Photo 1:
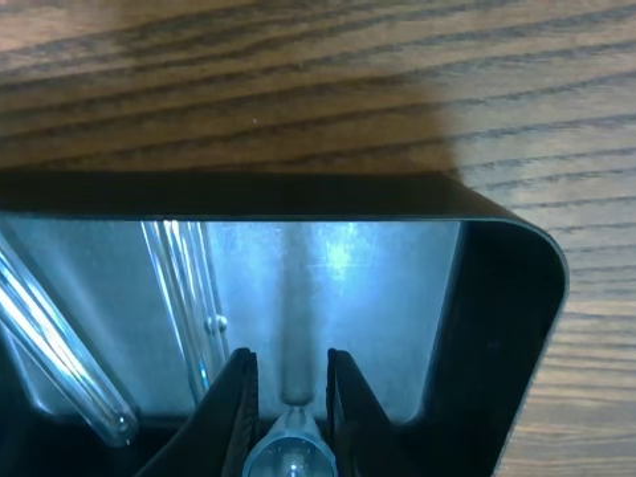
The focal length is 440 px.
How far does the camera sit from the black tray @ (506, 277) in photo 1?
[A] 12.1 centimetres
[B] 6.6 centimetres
[A]
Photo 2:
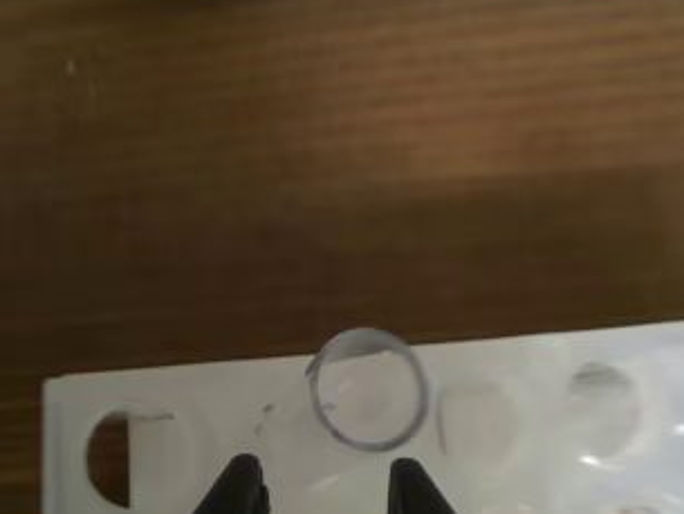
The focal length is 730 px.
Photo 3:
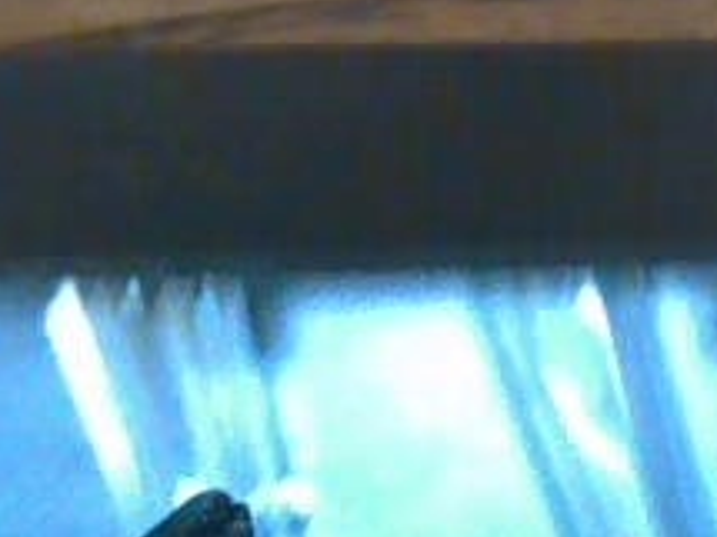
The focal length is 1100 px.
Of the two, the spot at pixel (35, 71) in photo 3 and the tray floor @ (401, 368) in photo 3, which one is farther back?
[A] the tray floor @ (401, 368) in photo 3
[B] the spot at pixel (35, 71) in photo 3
[A]
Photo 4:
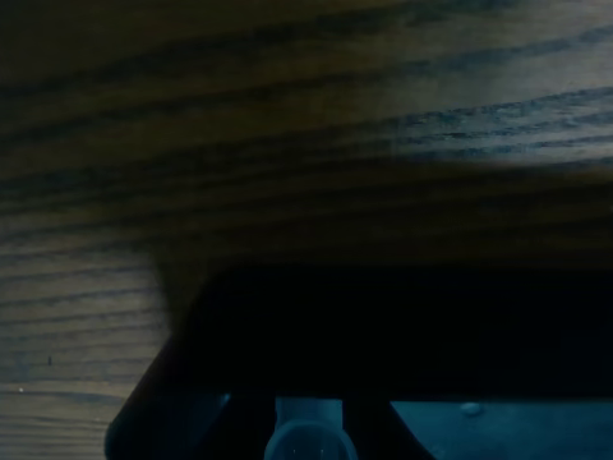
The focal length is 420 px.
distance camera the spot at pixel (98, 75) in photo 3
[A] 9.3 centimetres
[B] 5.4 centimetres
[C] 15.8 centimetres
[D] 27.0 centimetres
[A]
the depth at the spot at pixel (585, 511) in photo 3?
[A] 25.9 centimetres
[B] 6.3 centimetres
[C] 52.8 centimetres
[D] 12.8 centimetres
[D]
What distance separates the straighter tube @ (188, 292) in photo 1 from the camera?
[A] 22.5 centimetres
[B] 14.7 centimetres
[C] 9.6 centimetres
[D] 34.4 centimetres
[B]
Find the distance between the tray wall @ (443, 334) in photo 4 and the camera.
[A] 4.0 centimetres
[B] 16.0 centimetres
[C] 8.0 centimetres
[C]
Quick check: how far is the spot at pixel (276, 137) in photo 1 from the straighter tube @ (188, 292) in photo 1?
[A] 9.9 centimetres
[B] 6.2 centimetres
[B]
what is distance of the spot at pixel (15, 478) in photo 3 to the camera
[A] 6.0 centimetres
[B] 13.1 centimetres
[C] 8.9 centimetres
[B]
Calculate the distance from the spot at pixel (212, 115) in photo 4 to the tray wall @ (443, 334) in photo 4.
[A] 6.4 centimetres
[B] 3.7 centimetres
[A]
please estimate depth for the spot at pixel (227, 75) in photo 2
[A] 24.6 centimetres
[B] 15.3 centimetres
[A]
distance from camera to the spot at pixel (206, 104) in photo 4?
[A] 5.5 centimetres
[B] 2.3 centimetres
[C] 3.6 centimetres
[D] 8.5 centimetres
[D]
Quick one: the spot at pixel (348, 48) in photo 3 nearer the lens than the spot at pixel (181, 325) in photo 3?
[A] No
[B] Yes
[B]
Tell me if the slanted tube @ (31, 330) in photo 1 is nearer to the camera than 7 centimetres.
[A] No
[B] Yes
[A]
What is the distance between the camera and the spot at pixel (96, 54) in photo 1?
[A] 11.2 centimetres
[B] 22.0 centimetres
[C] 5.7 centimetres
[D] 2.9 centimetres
[A]
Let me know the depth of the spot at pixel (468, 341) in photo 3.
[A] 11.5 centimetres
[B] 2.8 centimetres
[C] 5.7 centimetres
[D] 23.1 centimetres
[A]
